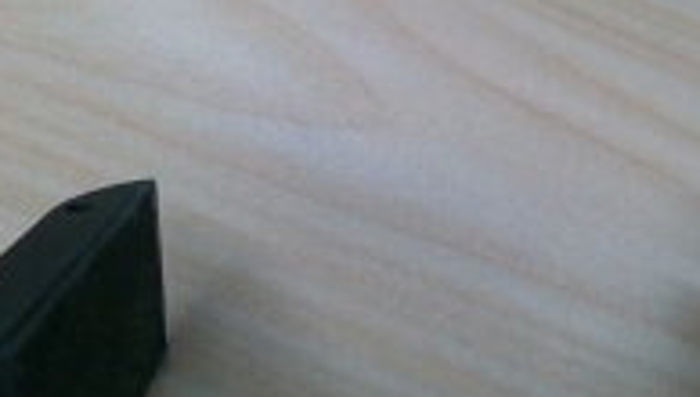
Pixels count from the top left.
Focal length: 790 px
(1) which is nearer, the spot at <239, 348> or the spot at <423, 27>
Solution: spot at <239, 348>
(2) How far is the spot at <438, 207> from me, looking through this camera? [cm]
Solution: 11.3
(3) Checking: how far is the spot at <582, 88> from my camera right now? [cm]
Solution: 12.2
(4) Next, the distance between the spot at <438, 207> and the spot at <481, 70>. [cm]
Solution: 2.6
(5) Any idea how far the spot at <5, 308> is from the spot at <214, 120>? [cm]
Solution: 6.1
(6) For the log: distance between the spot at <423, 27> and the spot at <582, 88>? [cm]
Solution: 2.8
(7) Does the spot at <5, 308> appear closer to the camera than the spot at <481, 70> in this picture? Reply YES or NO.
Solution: YES
